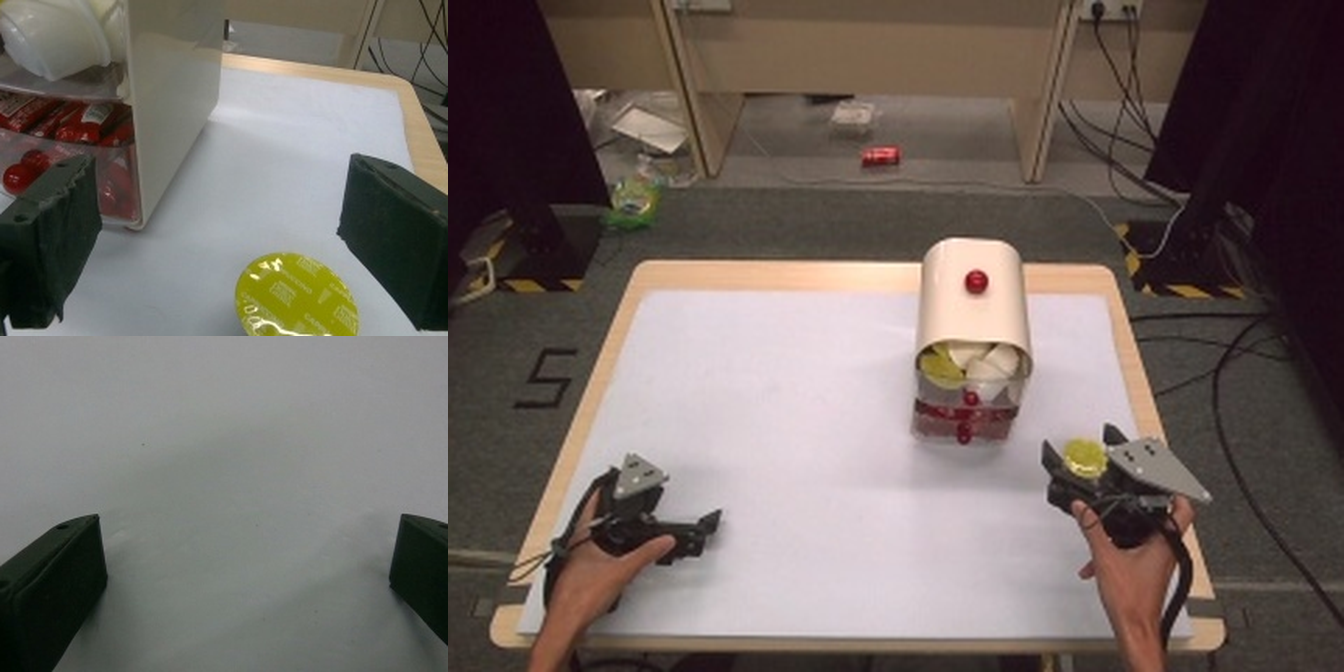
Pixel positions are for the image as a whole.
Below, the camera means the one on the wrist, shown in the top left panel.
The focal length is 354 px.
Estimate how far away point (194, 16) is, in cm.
20.6
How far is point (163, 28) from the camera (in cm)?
16.7
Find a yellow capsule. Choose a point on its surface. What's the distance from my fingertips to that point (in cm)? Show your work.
Where the fingertips would meet: pixel (215, 169), depth ≈ 11.2 cm
Yellow capsule: pixel (296, 297), depth ≈ 15.6 cm
Forward = object depth − fingertip depth = 15.6 − 11.2 = 4.4 cm
Right of the fingertips ≈ 3.9 cm
Down from the fingertips ≈ 6.0 cm
Distance = √(forward² + right² + down²) = √(4.4² + 3.9² + 6.0²) = 8.4 cm
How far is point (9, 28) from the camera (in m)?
0.14
